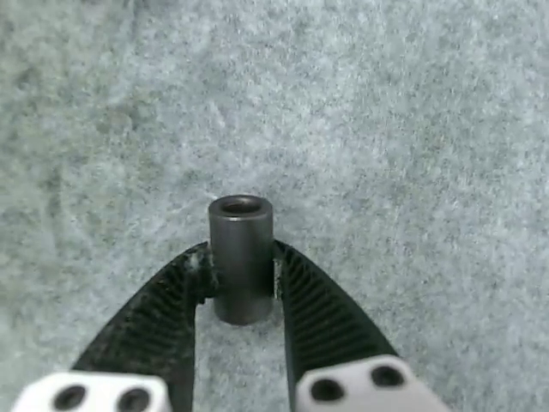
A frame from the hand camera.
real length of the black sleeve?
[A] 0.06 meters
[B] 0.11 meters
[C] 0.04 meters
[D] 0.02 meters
[C]
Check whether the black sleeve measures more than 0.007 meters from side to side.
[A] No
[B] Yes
[B]
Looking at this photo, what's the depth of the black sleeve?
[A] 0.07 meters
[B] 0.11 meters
[B]
